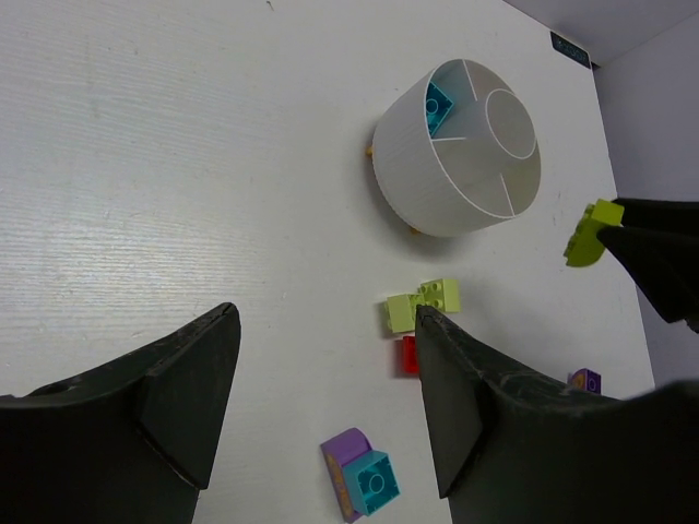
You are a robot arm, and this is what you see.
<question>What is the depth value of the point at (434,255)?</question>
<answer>About 43.8 centimeters</answer>
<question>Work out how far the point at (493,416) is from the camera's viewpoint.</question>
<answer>About 7.2 centimeters</answer>
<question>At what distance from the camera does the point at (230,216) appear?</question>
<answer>About 33.4 centimeters</answer>
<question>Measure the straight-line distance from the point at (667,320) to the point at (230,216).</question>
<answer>About 32.6 centimeters</answer>
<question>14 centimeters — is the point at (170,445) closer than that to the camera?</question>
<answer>Yes</answer>
